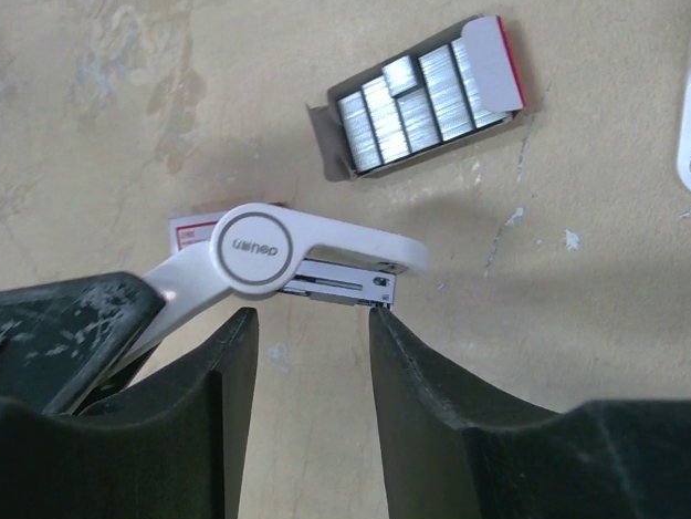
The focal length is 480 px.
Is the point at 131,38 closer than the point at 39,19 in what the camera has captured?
Yes

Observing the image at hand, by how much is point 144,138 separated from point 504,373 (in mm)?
236

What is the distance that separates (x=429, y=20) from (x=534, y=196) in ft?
0.268

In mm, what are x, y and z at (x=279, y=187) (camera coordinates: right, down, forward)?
(-34, -36, 240)

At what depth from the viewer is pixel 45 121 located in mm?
329

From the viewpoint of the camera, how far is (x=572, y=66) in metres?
0.174

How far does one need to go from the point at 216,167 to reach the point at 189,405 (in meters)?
0.204

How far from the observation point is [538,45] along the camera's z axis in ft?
0.584

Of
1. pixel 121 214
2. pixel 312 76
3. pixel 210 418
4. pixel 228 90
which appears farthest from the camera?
pixel 121 214

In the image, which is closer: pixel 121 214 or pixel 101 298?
pixel 101 298

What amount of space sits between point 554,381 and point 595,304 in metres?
0.034

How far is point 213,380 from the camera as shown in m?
0.087

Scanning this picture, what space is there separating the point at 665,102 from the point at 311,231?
0.410 feet

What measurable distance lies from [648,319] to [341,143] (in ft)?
0.441

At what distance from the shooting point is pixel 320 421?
9.74 inches

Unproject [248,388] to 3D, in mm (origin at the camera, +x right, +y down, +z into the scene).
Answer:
(-26, 34, 124)

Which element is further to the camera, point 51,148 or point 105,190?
point 51,148

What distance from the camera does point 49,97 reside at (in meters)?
0.323

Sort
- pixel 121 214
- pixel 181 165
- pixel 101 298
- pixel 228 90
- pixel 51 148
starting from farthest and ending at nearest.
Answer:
1. pixel 51 148
2. pixel 121 214
3. pixel 181 165
4. pixel 228 90
5. pixel 101 298

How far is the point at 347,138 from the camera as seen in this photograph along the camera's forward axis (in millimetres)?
211

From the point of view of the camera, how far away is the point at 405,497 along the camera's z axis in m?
0.088

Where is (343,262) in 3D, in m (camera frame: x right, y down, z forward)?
(-0.001, 0.001, 0.149)

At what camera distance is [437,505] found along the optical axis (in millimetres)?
67
